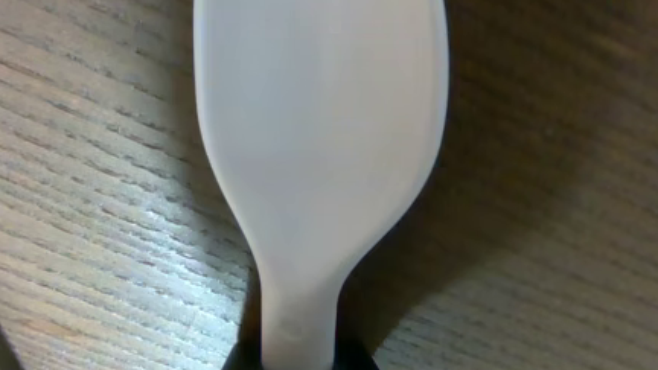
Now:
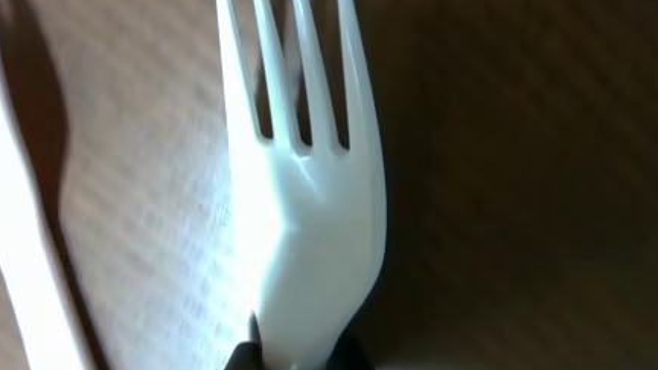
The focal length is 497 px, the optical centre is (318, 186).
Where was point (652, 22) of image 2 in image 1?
out of view
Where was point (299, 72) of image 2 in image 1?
out of view
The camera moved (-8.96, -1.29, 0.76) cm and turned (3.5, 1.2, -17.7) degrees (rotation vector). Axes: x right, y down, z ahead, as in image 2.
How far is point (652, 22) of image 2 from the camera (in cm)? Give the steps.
Same point in image 1: out of view, so can't triangulate
Depth ≈ 6.4 cm
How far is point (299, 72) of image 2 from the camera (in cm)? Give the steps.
Same point in image 1: out of view, so can't triangulate
Depth ≈ 7.4 cm
